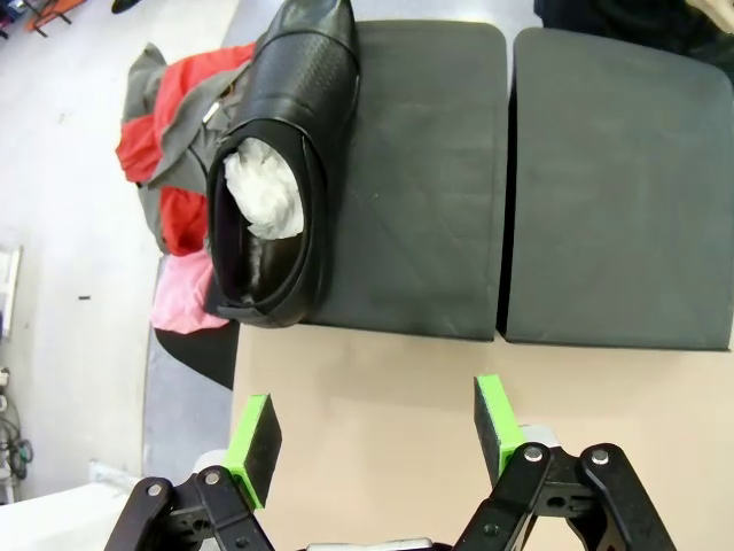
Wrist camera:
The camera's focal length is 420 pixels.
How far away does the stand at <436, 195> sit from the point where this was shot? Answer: 30.4 centimeters
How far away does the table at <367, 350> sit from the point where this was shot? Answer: 38.0 centimeters
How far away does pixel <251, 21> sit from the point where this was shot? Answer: 160.7 centimeters
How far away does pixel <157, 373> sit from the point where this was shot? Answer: 143.6 centimeters
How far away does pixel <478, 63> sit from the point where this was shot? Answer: 28.6 centimeters
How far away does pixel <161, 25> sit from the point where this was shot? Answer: 175.3 centimeters
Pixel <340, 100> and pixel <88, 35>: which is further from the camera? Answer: pixel <88, 35>
